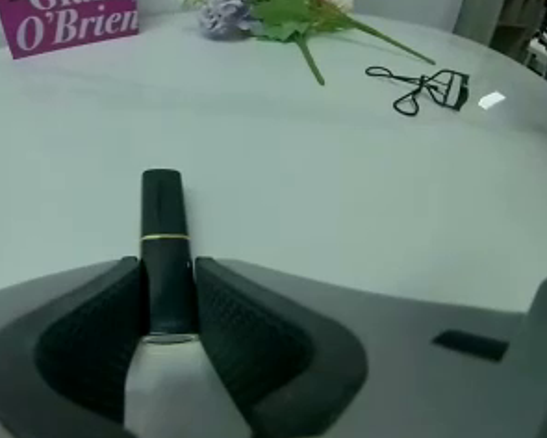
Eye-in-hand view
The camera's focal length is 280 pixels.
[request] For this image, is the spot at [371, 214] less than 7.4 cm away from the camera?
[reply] No.
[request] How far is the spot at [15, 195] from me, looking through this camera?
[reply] 11.4 cm.
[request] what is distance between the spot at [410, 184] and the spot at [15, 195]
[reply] 24.0 cm.
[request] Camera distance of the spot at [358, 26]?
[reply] 30.9 cm.
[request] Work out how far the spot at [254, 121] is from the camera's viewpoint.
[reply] 19.4 cm.
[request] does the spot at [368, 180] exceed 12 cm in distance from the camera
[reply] Yes.
